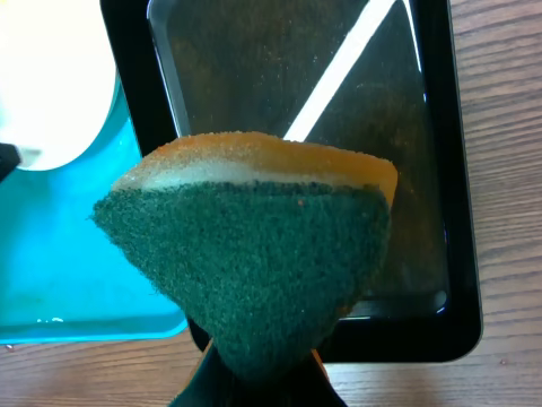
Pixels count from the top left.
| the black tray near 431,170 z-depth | 0.233 m |
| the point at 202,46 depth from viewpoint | 0.246 m |
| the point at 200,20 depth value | 0.242 m |
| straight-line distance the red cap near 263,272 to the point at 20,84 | Not in this picture |
